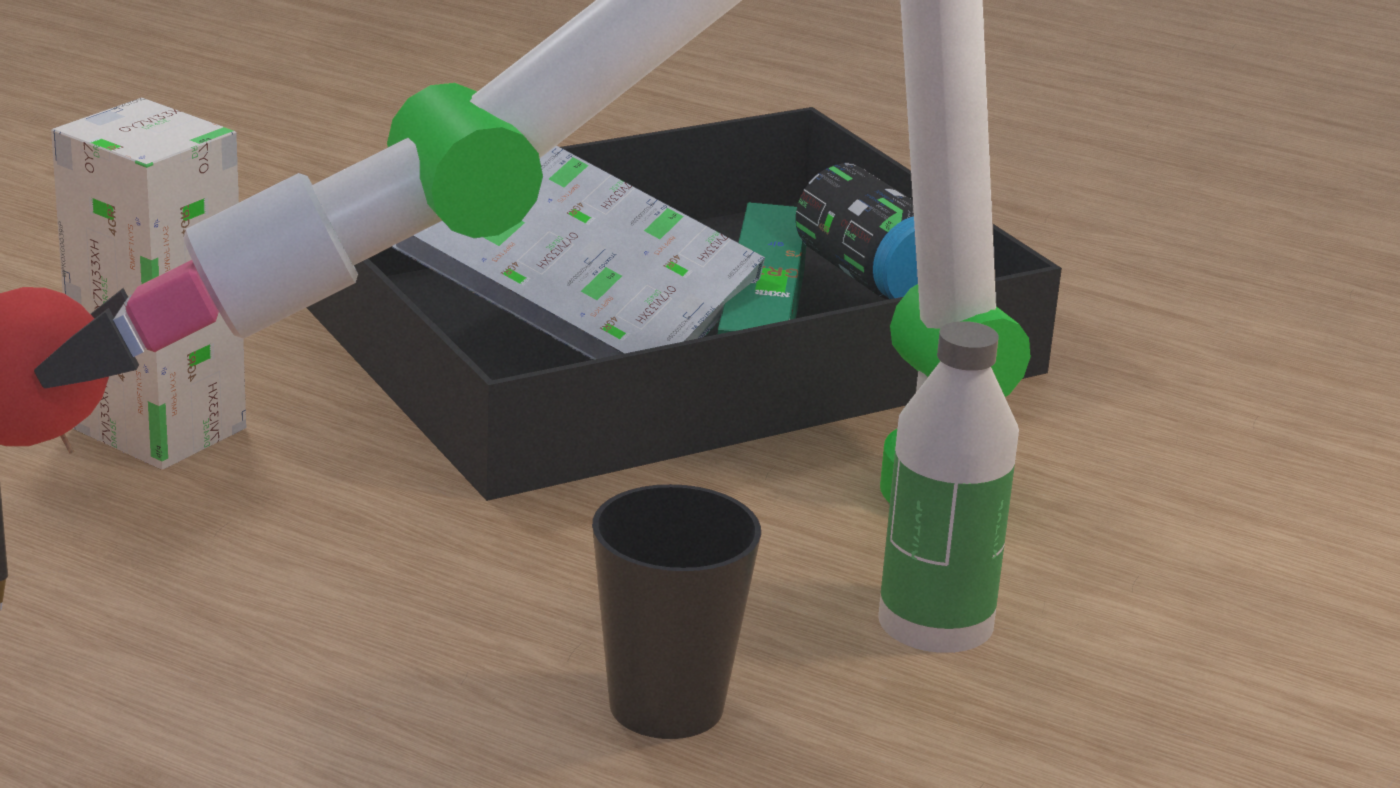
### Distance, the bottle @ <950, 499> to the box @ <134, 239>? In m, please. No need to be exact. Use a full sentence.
A straight line from the bottle @ <950, 499> to the box @ <134, 239> would be 0.5 m long.

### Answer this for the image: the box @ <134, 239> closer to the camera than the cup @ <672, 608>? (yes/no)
no

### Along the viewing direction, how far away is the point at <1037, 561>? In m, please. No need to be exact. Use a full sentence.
Along the camera's viewing axis, the point at <1037, 561> is 1.4 m out.

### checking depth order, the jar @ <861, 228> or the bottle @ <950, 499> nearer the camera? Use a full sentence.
Of the jar @ <861, 228> and the bottle @ <950, 499>, the lower depth value goes to the bottle.

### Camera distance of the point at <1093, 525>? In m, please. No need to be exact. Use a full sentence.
Looking through the camera, the point at <1093, 525> is about 1.5 m away.

